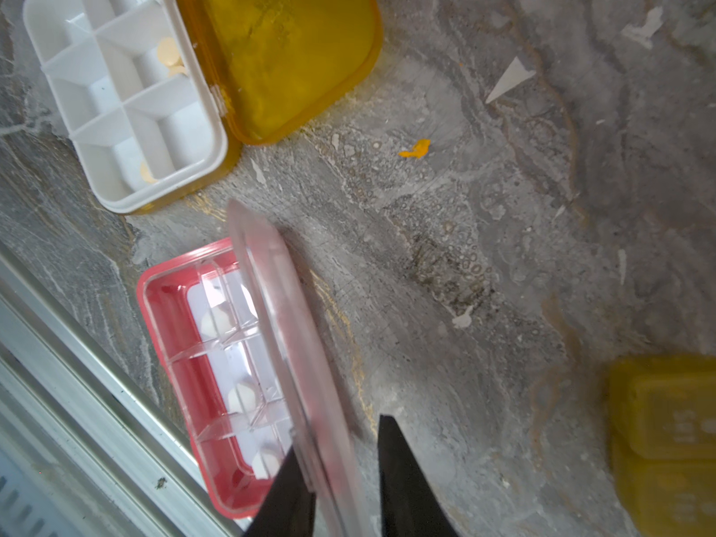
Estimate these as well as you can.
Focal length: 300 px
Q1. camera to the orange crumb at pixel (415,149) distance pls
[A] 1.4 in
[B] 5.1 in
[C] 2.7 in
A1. [B] 5.1 in

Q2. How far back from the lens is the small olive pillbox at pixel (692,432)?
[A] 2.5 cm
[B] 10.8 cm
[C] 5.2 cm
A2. [B] 10.8 cm

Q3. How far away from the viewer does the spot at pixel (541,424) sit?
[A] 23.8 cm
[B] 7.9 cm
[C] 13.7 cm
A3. [C] 13.7 cm

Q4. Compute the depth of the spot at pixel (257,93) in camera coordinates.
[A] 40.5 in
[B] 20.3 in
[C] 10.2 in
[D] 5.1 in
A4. [D] 5.1 in

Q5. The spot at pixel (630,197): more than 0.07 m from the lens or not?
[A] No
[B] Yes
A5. [B] Yes

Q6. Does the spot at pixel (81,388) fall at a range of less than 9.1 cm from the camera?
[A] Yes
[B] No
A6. [B] No

